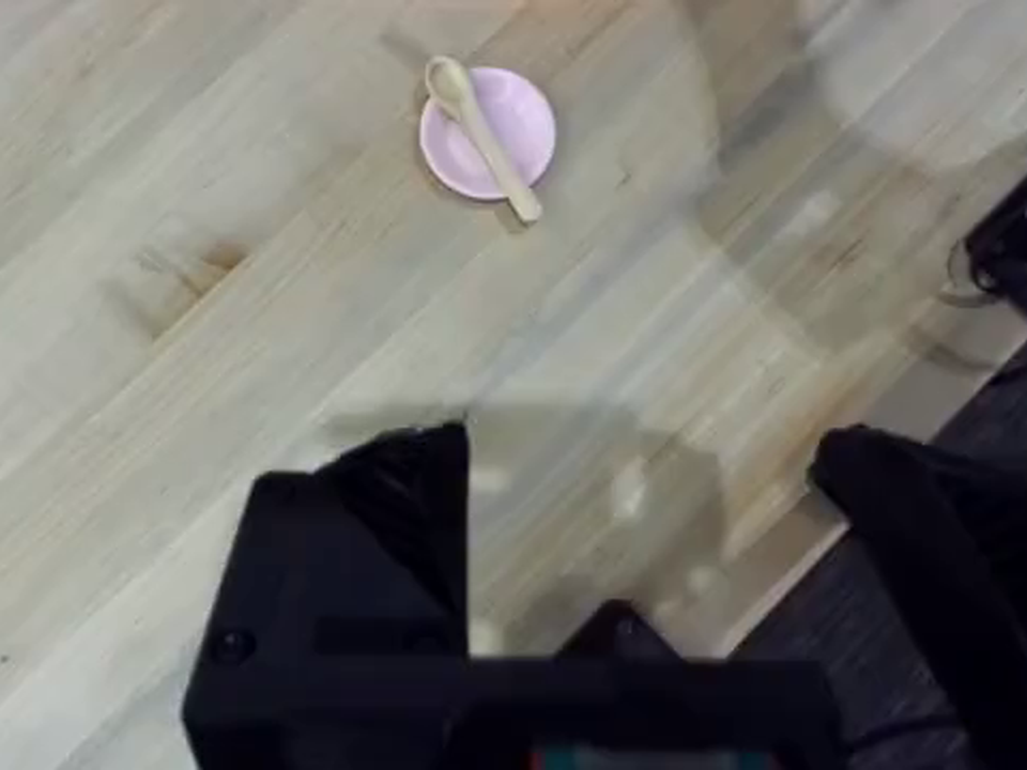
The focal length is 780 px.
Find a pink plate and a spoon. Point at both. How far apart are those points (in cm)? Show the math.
Pink plate: at (512, 103), depth ≈ 45.9 cm
Spoon: at (450, 88), depth ≈ 45.3 cm
Gap across the image ≈ 3.7 cm
Depth gap = 45.9 − 45.3 = 0.6 cm
Distance = √(gap across the image² + depth gap²) = √(3.7² + 0.6²) = 3.7 cm
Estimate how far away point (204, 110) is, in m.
0.456
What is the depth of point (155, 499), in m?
0.436
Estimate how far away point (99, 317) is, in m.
0.443
